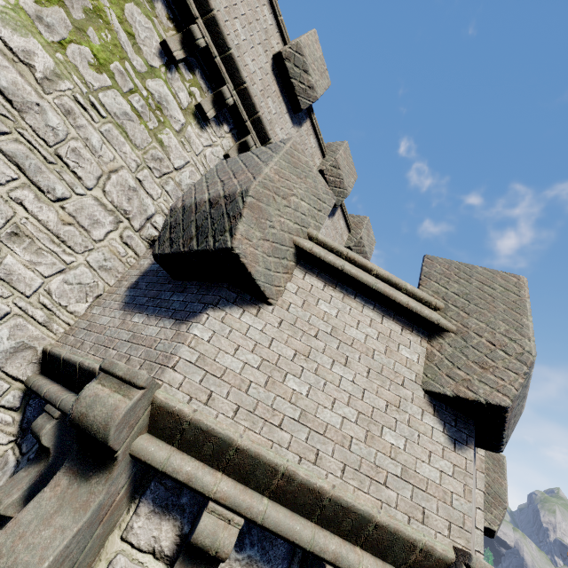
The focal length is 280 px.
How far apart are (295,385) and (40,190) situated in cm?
392

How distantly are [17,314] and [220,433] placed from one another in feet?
9.79

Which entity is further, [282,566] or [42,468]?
[42,468]

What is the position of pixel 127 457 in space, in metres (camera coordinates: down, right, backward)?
(1.37, -1.24, -2.25)

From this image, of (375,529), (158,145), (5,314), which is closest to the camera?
(375,529)

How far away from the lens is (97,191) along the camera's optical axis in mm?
4090

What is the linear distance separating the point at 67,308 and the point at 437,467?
476 cm

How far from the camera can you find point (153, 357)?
2.70 metres

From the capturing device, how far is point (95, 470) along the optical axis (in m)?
2.20

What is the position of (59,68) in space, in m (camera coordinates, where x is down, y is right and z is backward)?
(-2.81, -2.94, -3.71)

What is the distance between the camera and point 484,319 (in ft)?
11.1

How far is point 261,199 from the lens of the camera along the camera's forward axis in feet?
9.55

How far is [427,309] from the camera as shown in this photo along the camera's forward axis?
360cm

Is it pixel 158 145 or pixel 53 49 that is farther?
pixel 158 145

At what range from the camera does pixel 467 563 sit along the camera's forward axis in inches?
92.9

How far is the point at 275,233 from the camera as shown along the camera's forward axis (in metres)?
3.12

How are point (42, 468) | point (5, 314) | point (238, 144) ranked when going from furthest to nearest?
point (238, 144) → point (5, 314) → point (42, 468)

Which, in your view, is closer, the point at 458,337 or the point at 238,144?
the point at 458,337

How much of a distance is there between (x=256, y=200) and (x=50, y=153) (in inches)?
116

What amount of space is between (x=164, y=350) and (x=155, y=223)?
288 cm

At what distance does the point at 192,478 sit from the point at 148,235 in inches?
147

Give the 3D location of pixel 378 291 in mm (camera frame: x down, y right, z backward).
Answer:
(91, 1143, -3434)

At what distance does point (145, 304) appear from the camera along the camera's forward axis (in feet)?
11.3
